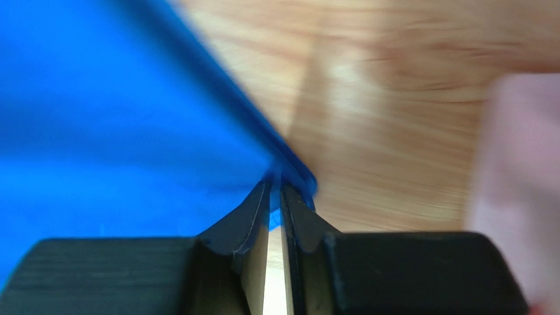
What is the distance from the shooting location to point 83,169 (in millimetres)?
157

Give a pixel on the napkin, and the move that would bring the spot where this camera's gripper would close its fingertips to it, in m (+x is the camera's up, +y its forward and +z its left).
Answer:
[118,131], offset (0.030, -0.003, 0.082)

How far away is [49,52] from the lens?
132 mm

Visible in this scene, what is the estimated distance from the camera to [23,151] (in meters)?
0.155

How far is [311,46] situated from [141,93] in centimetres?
8.5

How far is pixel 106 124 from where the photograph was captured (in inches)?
5.70

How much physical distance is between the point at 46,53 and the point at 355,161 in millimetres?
159

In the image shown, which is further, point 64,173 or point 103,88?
point 64,173

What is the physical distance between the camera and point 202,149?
0.148 meters

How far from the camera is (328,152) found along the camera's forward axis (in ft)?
0.478

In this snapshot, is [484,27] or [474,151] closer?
[484,27]

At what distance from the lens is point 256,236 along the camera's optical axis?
0.086 meters

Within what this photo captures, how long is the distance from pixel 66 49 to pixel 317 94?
0.393 feet

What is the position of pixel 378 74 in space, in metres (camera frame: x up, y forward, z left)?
(0.037, 0.128, -0.047)

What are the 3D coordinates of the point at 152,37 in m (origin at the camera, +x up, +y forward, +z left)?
(0.054, 0.127, 0.056)

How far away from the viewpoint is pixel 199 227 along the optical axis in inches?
6.63

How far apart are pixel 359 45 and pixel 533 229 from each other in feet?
0.408

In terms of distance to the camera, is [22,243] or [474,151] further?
[22,243]
